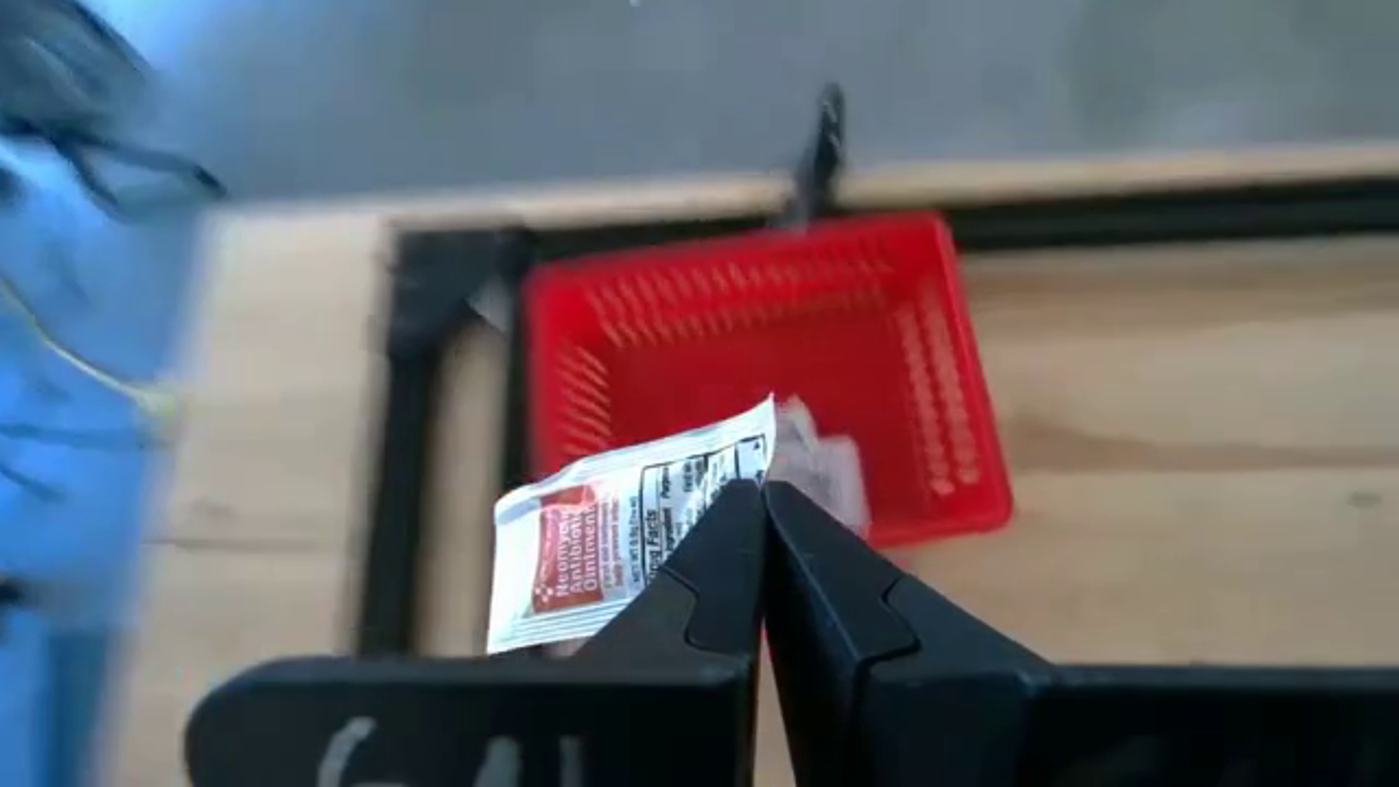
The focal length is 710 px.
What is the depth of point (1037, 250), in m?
0.302
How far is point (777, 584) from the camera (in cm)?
8.8
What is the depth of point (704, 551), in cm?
8.0
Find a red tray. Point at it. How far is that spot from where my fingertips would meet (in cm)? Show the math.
Where the fingertips would meet: pixel (771, 523), depth ≈ 11.0 cm
Red tray: pixel (763, 348), depth ≈ 30.3 cm
Ahead = object depth - fingertip depth = 30.3 - 11.0 = 19.3 cm
Right of the fingertips ≈ 1.5 cm
Down from the fingertips ≈ -4.1 cm
Distance = √(ahead² + right² + down²) = √(19.3² + 1.5² + (-4.1)²) = 19.8 cm
